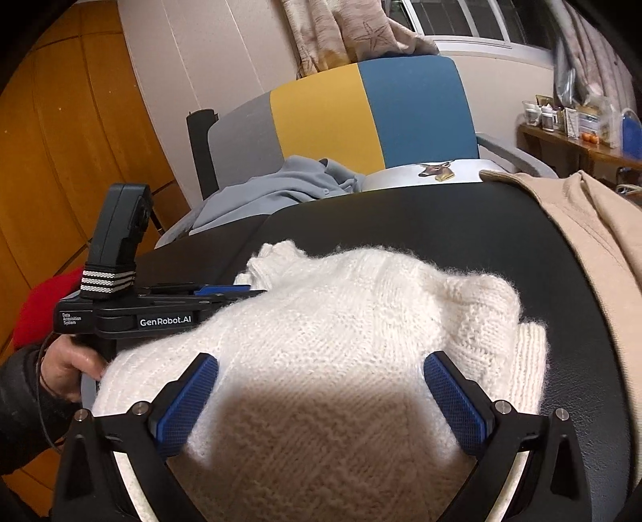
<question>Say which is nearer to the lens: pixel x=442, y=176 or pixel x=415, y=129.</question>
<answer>pixel x=442, y=176</answer>
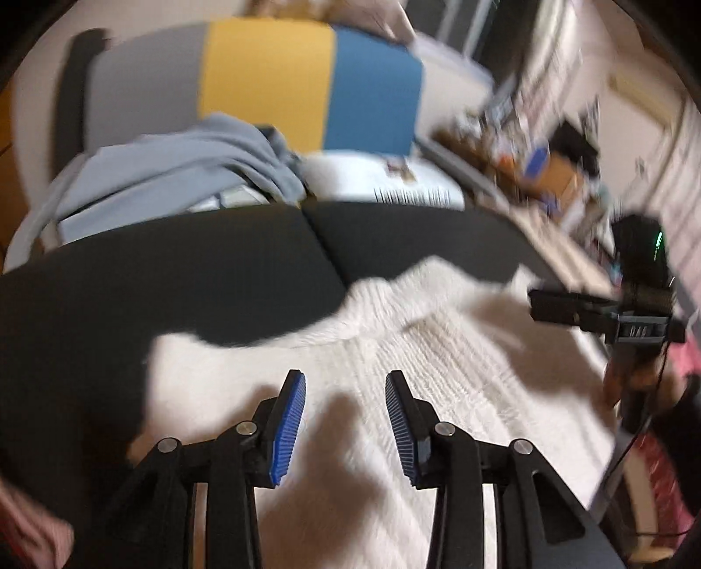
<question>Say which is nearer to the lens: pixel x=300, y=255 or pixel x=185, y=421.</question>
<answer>pixel x=185, y=421</answer>
